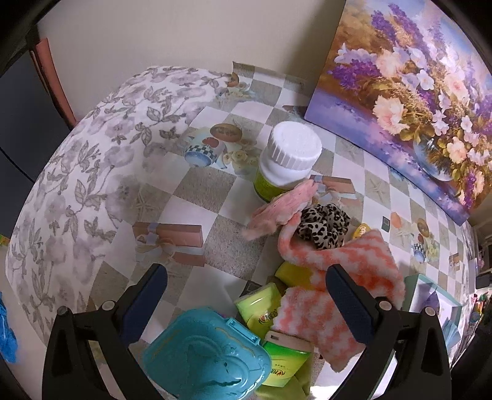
In the depth comparison of the table at pixel column 197, row 191 and the white-capped bottle at pixel column 289, row 160, the closer one is the white-capped bottle.
Looking at the leopard-print scrunchie at pixel column 323, row 225 and the teal plastic case at pixel column 206, row 357, the one further back is the leopard-print scrunchie.
Side to side, the width of the pink fluffy cloth at pixel column 283, row 203 is about 0.025 meters.
The 3D distance between the teal plastic case at pixel column 206, row 357 and the table at pixel column 197, row 191 comes to 0.194 meters.
